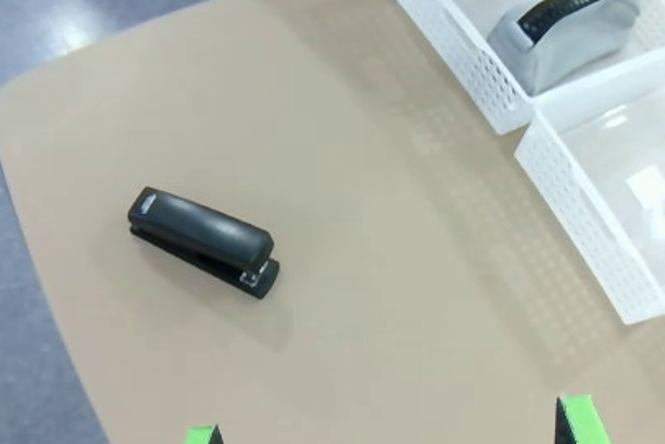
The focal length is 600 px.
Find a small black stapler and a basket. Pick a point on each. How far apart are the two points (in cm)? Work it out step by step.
Small black stapler: at (232, 249), depth ~ 40.4 cm
Basket: at (659, 166), depth ~ 57.6 cm
Difference across the image ~ 42.4 cm
Depth difference = 57.6 - 40.4 = 17.2 cm
Distance = sqrt(difference across the image**2 + depth difference**2) = sqrt(42.4**2 + 17.2**2) = 45.8 cm
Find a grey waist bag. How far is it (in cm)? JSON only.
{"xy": [578, 25], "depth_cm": 55.5}
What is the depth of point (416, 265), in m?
0.487
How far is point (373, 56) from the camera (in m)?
0.558
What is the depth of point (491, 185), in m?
0.528
